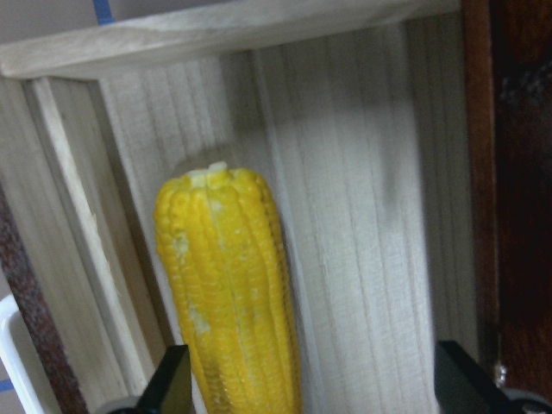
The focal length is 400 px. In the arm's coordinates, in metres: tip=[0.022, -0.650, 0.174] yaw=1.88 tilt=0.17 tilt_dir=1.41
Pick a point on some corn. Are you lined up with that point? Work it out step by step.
Corn: pixel (217, 224)
Going straight down, the gripper lands at: (298, 326)
Error right in the picture ≈ -0.034 m
Error up in the picture ≈ 0.054 m
Picture right, in the arm's axes = (cos(yaw), sin(yaw)) = (cos(1.88), sin(1.88)) = (-0.304, 0.953)
Picture up, in the arm's axes = (-sin(yaw), cos(yaw)) = (-0.953, -0.304)
Move = error right * picture right + error up * picture up = -0.034 * (-0.304, 0.953) + 0.054 * (-0.953, -0.304) = (-0.041, -0.049) m
Target = tip + move = (0.022, -0.650) + (-0.041, -0.049) = (-0.019, -0.699) m
Length of the move = sqrt((-0.041)^2 + (-0.049)^2) = 0.064 m
Lined up (within 0.02 m)? 0.064 >= 0.02, so no
